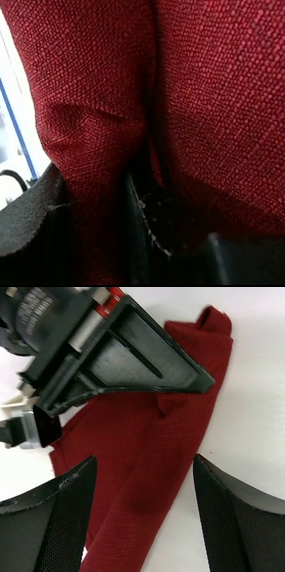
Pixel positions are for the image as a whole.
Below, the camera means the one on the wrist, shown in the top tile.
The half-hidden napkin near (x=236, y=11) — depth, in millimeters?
Approximately 77 millimetres.

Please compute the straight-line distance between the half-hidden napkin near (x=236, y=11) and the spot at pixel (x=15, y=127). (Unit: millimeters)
Looks like 312 millimetres.

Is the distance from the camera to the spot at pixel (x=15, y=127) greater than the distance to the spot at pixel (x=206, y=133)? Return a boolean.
True

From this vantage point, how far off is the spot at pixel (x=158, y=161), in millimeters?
Depth: 125 millimetres.

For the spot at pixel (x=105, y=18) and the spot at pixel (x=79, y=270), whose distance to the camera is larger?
I think the spot at pixel (x=79, y=270).

